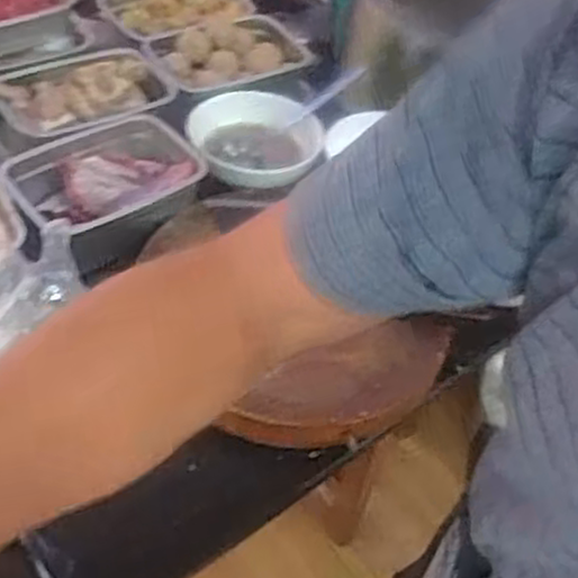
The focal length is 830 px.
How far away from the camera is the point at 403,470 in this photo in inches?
55.66

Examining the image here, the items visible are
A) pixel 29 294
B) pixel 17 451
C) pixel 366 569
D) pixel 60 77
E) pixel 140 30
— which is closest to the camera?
pixel 17 451

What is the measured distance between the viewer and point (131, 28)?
3.583 feet

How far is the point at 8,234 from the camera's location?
81.3cm

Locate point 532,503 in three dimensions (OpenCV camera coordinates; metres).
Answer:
(0.091, 0.080, 0.320)

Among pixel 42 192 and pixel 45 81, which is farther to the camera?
pixel 45 81

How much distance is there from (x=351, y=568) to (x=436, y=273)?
3.753ft

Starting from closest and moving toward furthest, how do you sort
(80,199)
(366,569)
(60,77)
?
1. (80,199)
2. (60,77)
3. (366,569)

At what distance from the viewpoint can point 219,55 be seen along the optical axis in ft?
3.551

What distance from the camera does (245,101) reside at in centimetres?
103.4

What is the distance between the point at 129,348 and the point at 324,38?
2.572 m

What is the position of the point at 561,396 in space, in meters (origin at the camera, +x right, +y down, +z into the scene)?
(0.095, 0.037, 0.297)

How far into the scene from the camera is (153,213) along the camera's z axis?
871mm

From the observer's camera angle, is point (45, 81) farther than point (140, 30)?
No

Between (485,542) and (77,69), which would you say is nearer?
(485,542)

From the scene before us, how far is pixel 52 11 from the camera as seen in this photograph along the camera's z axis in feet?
3.383

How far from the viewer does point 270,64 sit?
1.076 meters

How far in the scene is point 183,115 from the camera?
0.998 metres

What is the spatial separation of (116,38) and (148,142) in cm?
19.1

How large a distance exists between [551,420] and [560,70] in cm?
12.2

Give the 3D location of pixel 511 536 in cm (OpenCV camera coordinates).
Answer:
(8.8, 9.8, 34.0)

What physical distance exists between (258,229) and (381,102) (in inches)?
28.36

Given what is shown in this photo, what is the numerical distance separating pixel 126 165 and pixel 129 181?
2.2 cm
